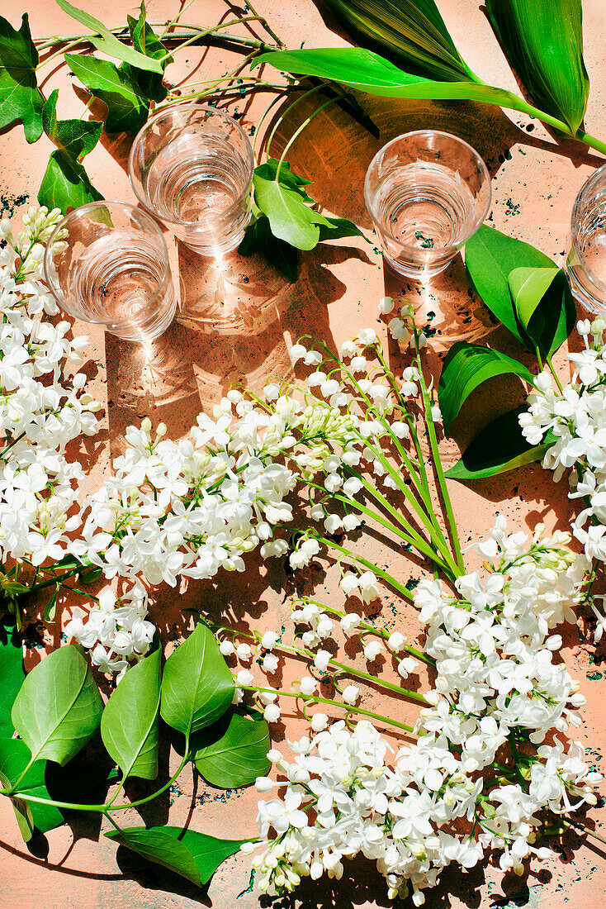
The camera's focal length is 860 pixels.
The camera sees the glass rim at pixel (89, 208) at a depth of 43 centimetres.
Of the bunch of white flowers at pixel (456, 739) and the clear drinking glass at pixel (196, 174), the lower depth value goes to the bunch of white flowers.
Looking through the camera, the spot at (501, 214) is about 47 centimetres away.
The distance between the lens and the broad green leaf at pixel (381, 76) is 44 centimetres.
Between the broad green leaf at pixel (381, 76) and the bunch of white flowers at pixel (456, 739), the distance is 33 centimetres.
